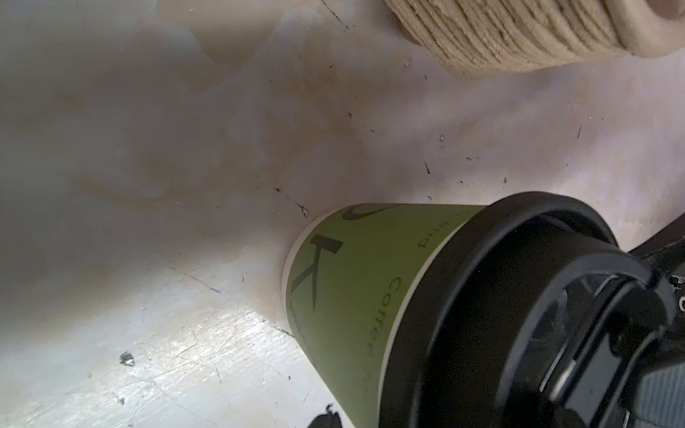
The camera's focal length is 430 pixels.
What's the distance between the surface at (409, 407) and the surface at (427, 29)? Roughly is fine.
About 11 cm apart.
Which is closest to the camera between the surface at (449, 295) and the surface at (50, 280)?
Pretty sure it's the surface at (449, 295).
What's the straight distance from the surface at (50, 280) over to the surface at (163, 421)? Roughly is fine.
Looks like 6 cm.
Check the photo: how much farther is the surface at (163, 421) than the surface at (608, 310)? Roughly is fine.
Depth difference is 8 cm.
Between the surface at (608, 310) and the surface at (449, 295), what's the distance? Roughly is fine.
About 4 cm.
